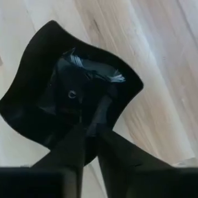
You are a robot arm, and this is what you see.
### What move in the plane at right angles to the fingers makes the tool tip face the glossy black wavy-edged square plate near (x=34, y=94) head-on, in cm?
left 4.7; up 0.0

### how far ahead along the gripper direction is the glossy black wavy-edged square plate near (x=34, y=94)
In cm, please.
6.5

